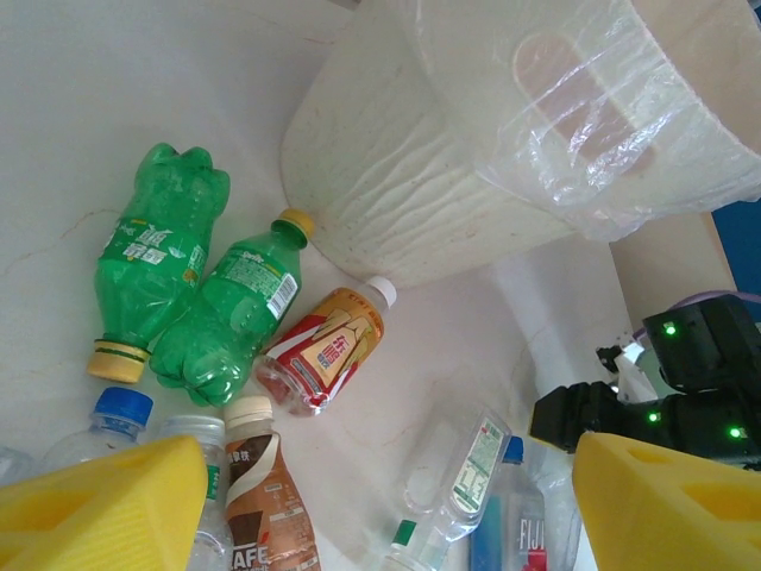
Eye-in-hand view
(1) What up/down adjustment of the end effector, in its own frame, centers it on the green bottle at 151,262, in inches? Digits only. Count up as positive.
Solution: -1.5
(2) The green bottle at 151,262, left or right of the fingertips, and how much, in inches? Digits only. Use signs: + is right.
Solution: -5.6
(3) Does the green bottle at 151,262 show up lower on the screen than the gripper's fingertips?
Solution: no
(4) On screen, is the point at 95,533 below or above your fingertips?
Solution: below
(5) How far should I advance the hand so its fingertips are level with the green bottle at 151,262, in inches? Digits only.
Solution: 7.5
